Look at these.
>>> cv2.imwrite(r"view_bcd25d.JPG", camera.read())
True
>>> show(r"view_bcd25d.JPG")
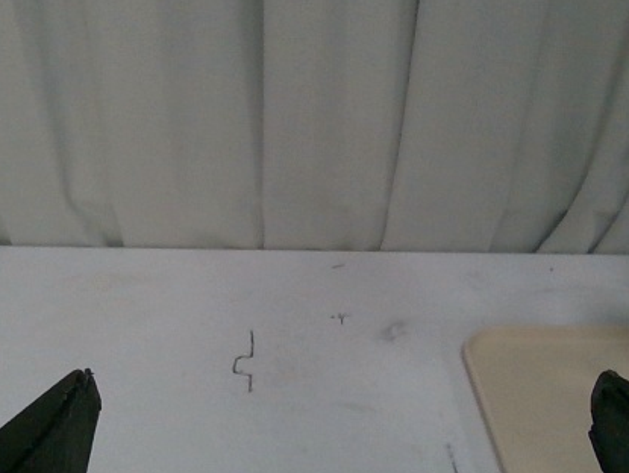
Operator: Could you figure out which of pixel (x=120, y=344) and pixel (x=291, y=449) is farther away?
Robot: pixel (x=120, y=344)
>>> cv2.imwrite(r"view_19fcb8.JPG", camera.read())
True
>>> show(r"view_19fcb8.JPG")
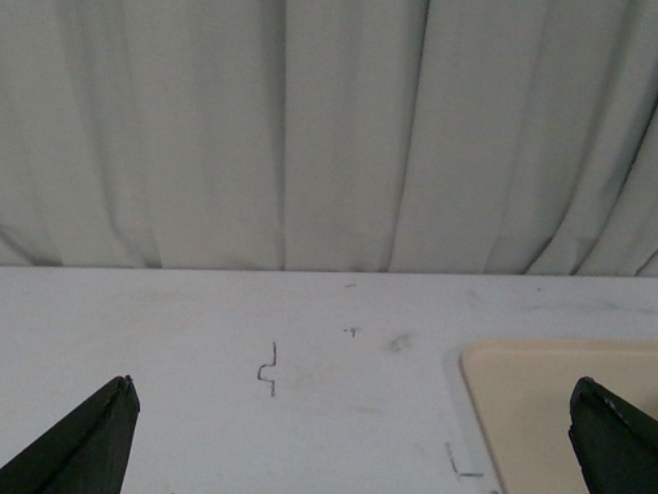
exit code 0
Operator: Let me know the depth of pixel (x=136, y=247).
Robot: 0.597 metres
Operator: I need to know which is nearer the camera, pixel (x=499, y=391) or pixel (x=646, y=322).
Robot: pixel (x=499, y=391)
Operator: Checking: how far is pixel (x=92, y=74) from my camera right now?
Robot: 0.477 metres
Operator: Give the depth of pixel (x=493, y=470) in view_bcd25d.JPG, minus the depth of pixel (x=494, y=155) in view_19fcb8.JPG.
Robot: -0.142 metres
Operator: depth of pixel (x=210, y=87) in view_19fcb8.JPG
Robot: 0.482 metres
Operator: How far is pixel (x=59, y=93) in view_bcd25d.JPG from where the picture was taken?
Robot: 0.509 metres
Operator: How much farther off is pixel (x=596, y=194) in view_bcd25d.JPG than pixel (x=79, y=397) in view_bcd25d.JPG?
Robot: 0.499 metres
